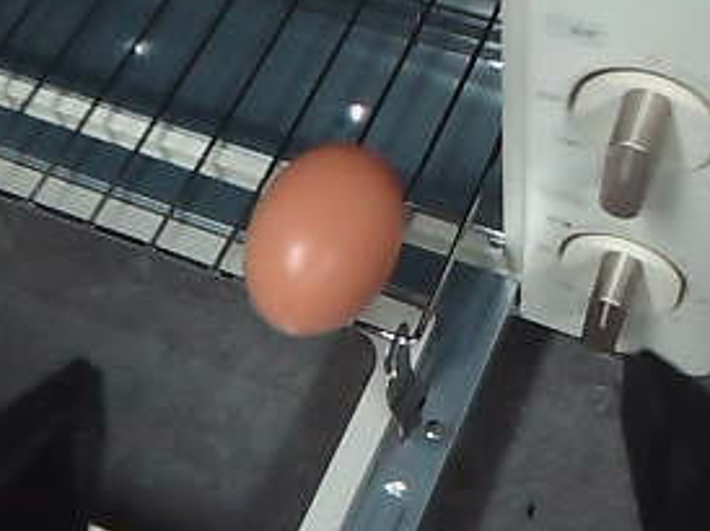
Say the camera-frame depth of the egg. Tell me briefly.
From the lens, the egg is about 30.2 cm away.
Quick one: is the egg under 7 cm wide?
yes
